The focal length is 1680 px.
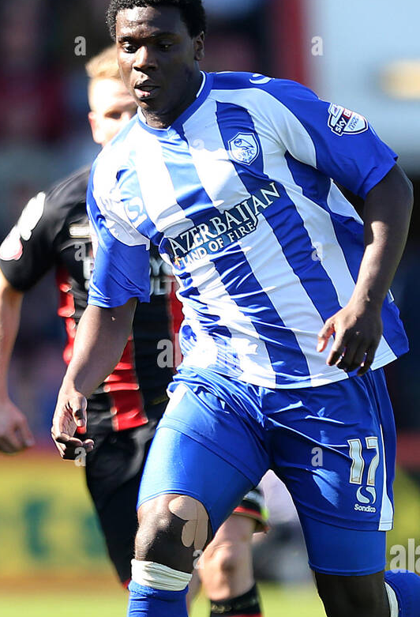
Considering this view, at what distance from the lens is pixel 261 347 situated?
4.85m

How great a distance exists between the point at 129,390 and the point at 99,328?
99 centimetres

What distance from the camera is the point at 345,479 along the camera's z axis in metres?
4.83

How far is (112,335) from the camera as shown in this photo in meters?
5.06

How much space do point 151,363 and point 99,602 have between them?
20.5 feet

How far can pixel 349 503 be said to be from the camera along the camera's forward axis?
4836 mm

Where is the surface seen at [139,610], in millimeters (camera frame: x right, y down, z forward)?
(-195, 830, 4604)

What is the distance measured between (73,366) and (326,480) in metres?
0.83

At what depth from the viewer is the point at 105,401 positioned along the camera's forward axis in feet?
19.8

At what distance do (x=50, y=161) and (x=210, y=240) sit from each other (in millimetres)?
9772

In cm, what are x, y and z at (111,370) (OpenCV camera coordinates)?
(-30, 19, 508)

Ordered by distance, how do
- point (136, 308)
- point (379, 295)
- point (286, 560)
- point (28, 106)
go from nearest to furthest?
1. point (379, 295)
2. point (136, 308)
3. point (286, 560)
4. point (28, 106)

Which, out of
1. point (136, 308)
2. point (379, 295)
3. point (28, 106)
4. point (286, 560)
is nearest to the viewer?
point (379, 295)

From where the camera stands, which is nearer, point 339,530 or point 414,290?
point 339,530

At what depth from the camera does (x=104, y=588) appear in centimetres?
1233

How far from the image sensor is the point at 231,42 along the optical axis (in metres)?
14.8

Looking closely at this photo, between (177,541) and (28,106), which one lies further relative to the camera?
(28,106)

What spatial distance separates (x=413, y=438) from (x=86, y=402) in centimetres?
813

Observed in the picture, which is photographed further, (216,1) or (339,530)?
(216,1)

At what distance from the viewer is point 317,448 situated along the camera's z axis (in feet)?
15.9

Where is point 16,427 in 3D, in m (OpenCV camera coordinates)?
(-0.68, 0.42, 5.92)

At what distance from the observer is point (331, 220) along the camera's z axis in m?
4.88

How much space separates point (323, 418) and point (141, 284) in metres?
0.69
